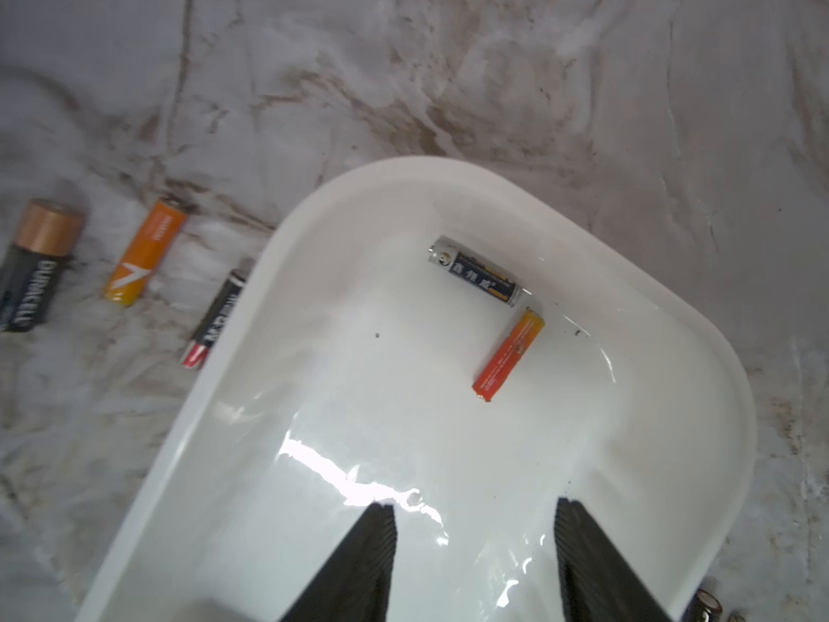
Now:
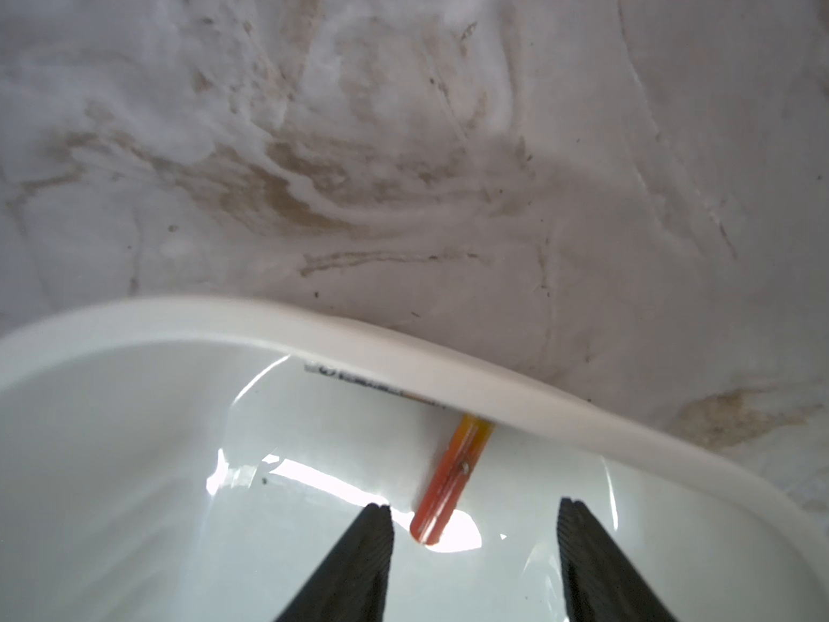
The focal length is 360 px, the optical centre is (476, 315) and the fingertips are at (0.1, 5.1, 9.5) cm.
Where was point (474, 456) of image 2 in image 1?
[527, 342]
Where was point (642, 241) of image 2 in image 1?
[657, 226]
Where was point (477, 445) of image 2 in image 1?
[530, 335]
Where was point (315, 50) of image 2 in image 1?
[471, 53]
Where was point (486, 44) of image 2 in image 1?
[580, 74]
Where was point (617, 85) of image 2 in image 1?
[658, 119]
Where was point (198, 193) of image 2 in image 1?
[376, 128]
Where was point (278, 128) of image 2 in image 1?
[437, 98]
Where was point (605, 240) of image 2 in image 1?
[634, 219]
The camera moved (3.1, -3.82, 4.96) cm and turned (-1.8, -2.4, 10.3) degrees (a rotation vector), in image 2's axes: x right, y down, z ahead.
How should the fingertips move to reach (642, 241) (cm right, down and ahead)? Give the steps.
Match in image 1: (657, 226)
Lens distortion: small
With the camera's turn undone = (657, 226) rotated by (1.8, 2.4, -10.3) degrees = (657, 178)
Parallax in y = 178 - 241 = -63 px
Pixels from centre = 178 - 315 = -137 px
Depth = (focal length * move down - pixels from centre * move ahead) / parallax = (360 * (-3.82) - (-137) * 4.96) / (-63) = (-1375.2 - (-679.52)) / (-63) = -695.68 / (-63) = 11.0 cm
Right of the camera ~ 5.1 cm
Down from the camera ~ -2.1 cm
Offset = (right, down, depth) - fingertips = (5.1, -2.1, 11.0) - (0.1, 5.1, 9.5) = (5.0, -7.2, 1.5) cm
If I closed now, would that point be between the fingertips? no
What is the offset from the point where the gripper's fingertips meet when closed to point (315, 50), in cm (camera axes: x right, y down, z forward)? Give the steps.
Match in image 1: (471, 53)
Lens distortion: small
With the camera's turn undone = (471, 53) rotated by (1.8, 2.4, -10.3) degrees = (437, 40)
Parallax in x = 437 - 315 = 122 px
Pixels from centre = 437 - 476 = -39 px
Depth = (focal length * move right - pixels from centre * move ahead) / parallax = (360 * 3.1 - (-39) * 4.96) / 122 = (1116 - (-193.44)) / 122 = 1309.44 / 122 = 10.7 cm
Right of the camera ~ -4.8 cm
Down from the camera ~ -7.4 cm
Offset = (right, down, depth) - fingertips = (-4.8, -7.4, 10.7) - (0.1, 5.1, 9.5) = (-4.9, -12.5, 1.2) cm
If I closed now, would that point be between the fingertips? no
